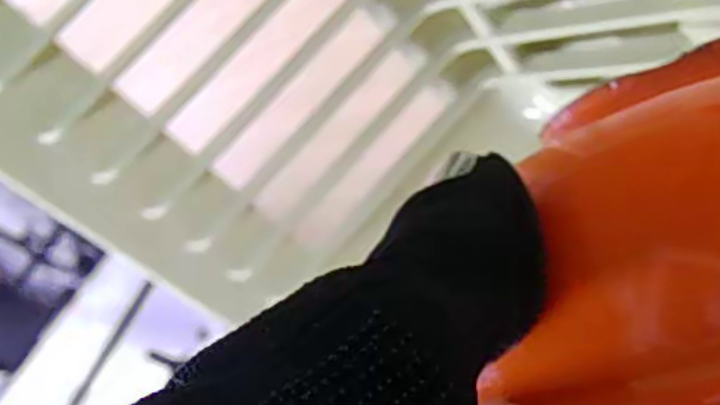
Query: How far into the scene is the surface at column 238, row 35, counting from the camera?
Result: around 29.4 cm
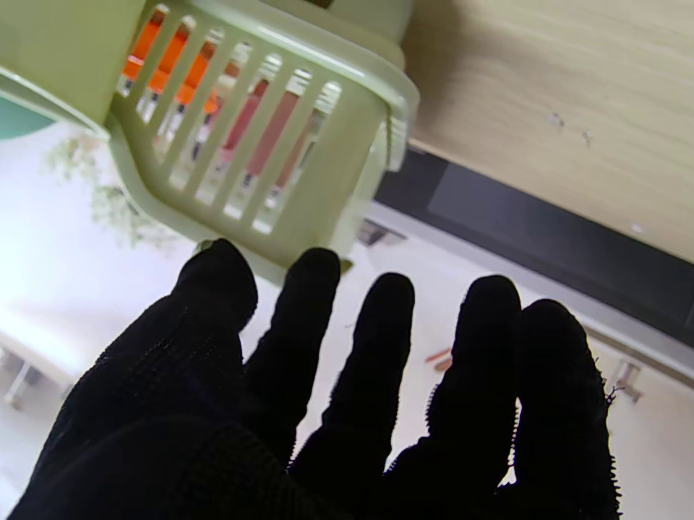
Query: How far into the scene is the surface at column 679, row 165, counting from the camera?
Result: around 29.4 cm
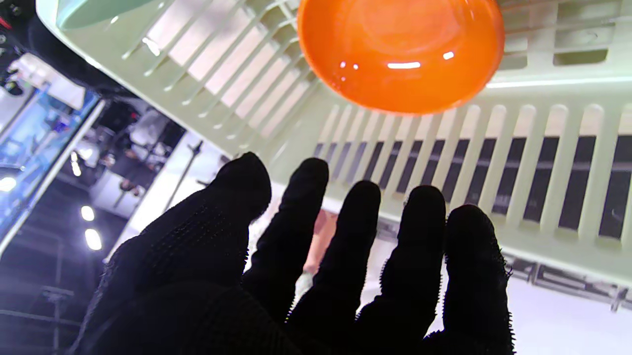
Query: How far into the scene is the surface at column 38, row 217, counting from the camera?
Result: around 332.5 cm
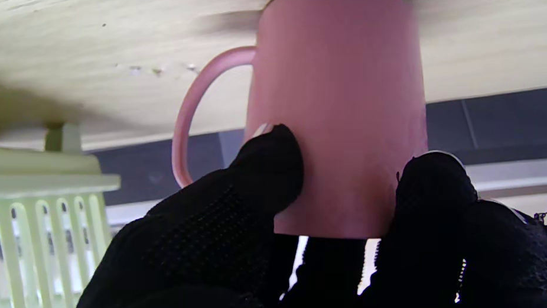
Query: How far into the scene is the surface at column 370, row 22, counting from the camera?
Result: around 11.2 cm
